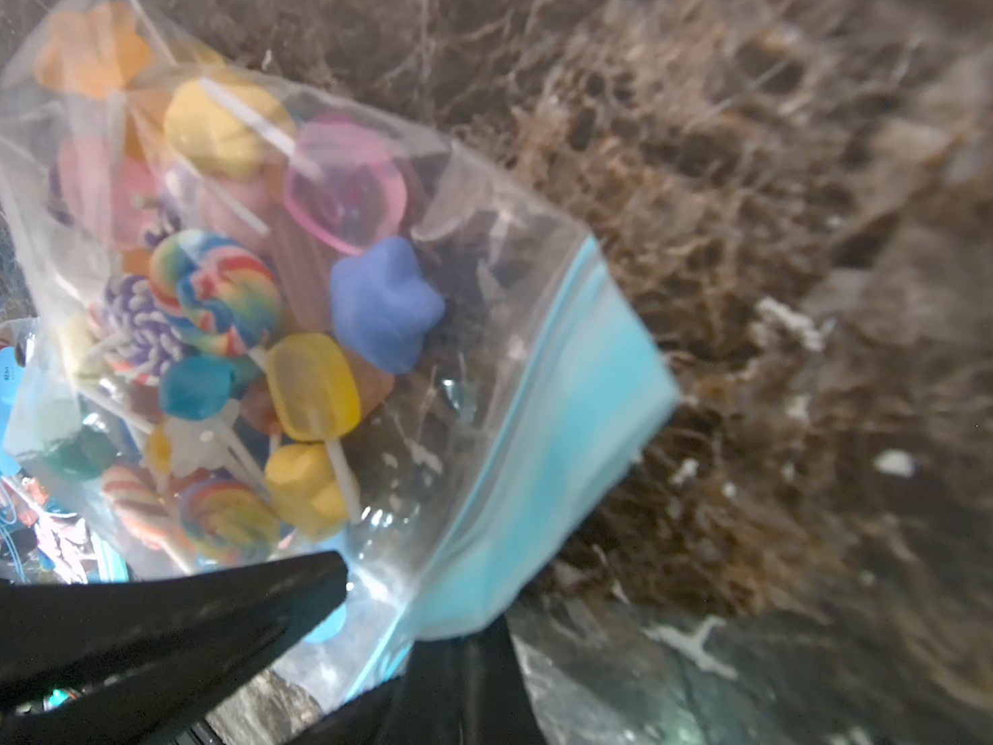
**Question:** Could you work out how far sideways the hand has to go to line up with the bag near (11, 532), in mm?
**Answer:** 247 to the left

**Question:** How far does the hand need to go straight ahead to be even with the bag near (11, 532), in mm?
**Answer:** 112

